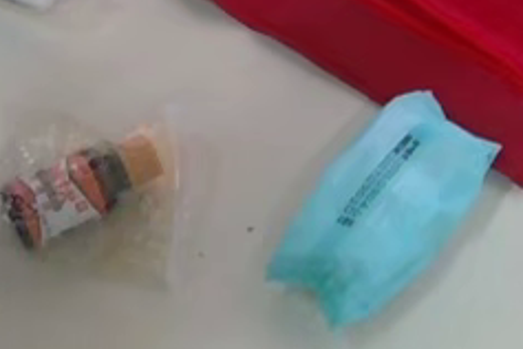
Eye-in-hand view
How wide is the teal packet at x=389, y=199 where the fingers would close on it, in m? approximately 0.051 m
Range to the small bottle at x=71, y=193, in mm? approximately 337 mm
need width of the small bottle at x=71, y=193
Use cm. approximately 2.7 cm
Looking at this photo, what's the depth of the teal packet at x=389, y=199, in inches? approximately 12.0 in
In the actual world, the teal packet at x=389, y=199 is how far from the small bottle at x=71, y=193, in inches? approximately 4.8 in
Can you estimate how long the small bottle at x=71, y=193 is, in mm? approximately 65 mm
